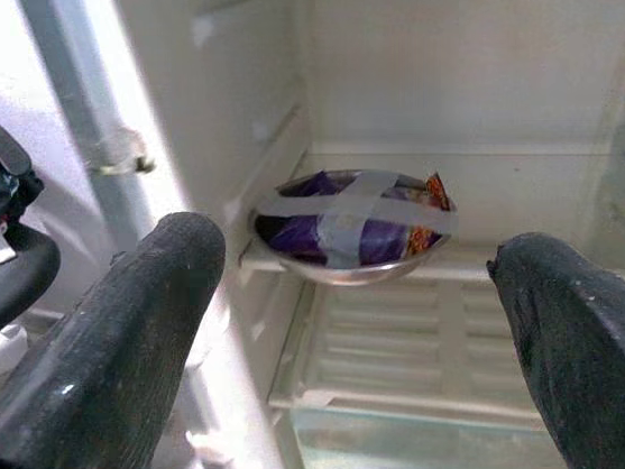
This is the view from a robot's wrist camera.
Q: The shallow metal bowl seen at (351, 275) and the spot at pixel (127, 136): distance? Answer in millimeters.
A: 156 mm
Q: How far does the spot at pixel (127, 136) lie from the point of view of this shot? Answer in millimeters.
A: 212 mm
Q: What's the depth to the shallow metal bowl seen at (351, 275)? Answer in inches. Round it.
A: 11 in
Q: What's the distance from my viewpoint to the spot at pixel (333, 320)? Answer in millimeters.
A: 499 mm
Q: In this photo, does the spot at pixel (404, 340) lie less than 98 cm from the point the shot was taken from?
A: Yes
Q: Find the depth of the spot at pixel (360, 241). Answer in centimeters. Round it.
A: 30 cm
